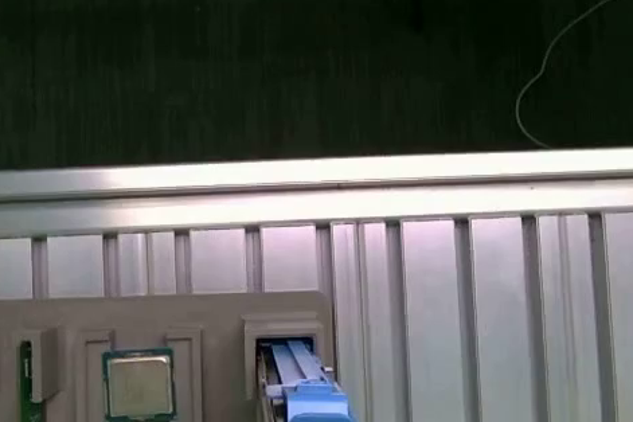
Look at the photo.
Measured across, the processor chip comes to 3.4 cm.
